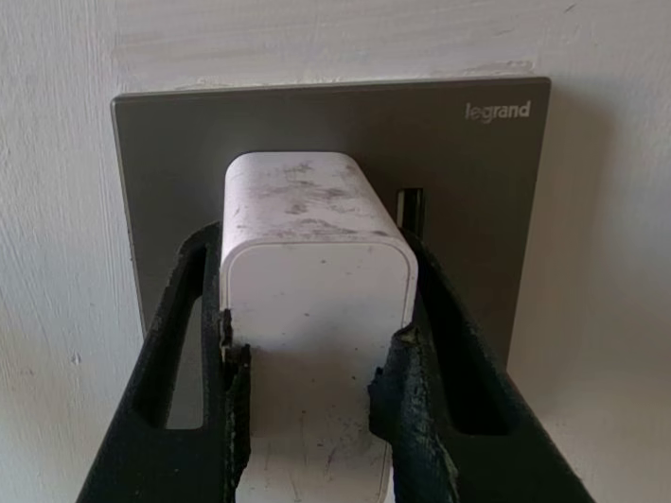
1. Given the dark grey wall socket located at (475, 171) and the point at (45, 442), return the one farther from the camera.
Between the dark grey wall socket located at (475, 171) and the point at (45, 442), the object deeper in the scene is the point at (45, 442).
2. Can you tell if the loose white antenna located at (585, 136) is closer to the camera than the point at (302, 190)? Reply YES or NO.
The camera can't see the loose white antenna from here.
3. Report the point-to-point distance between the point at (665, 500) and the white adapter located at (317, 285). Give it in inches.
The estimated distance from the white adapter located at (317, 285) to the point at (665, 500) is 5.9 inches.
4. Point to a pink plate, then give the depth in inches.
I don't see a pink plate.
